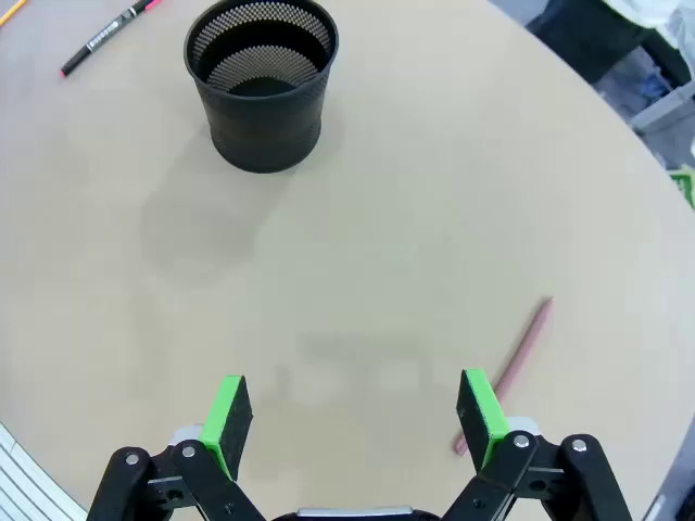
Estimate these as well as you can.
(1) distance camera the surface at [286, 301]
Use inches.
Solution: 10.3 in or so.
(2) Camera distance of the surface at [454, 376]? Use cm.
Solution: The camera is 27.1 cm from the surface at [454, 376].
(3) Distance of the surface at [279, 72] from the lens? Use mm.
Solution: Approximately 261 mm.
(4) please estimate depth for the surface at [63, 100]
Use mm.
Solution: 253 mm or so.
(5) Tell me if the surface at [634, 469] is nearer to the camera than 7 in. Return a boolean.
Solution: false
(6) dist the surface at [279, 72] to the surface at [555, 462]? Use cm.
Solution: 28.4 cm
